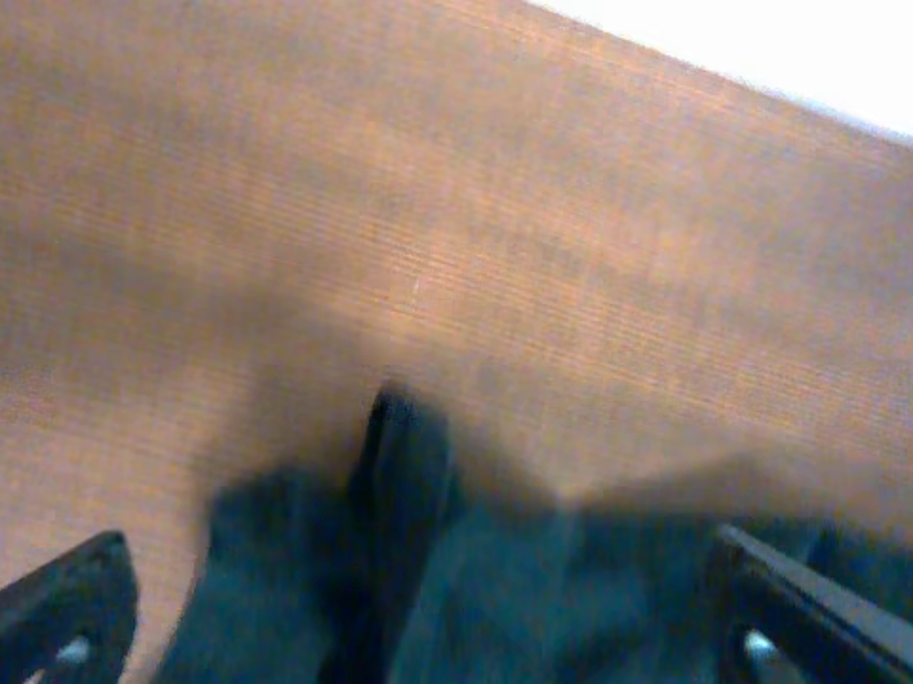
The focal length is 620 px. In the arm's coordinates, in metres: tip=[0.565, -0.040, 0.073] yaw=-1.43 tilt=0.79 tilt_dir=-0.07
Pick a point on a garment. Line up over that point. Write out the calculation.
Garment: pixel (385, 580)
Spot straight below the gripper: (356, 553)
Offset right in the picture ≈ 0.008 m
Offset up in the picture ≈ -0.007 m
Picture right, in the arm's axes = (cos(yaw), sin(yaw)) = (cos(-1.43), sin(-1.43)) = (0.140, -0.990)
Picture up, in the arm's axes = (-sin(yaw), cos(yaw)) = (0.990, 0.140)
Move = offset right × picture right + offset up × picture up = 0.008 × (0.140, -0.990) + (-0.007) × (0.990, 0.140) = (-0.006, -0.009) m
Target = tip + move = (0.565, -0.040) + (-0.006, -0.009) = (0.559, -0.049) m
Length of the move = √((-0.006)² + (-0.009)²) = 0.011 m
Lined up to begin with (within 0.02 m)? 0.011 < 0.02, so yes
